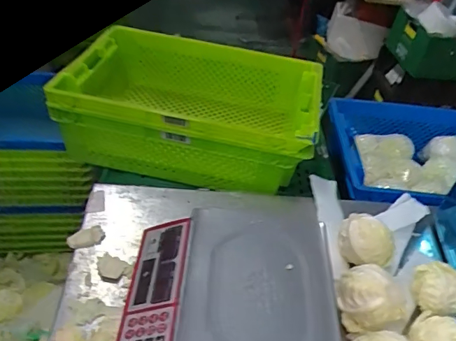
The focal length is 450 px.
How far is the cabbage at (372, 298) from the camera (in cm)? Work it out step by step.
Endpoints: (336, 299), (406, 299)
Actual size ≈ 10.9 cm
Apparent size = 406 - 336 = 70 px
Depth = focal length · actual size / apparent size = 450 · 10.9 / 70 = 70.1 cm
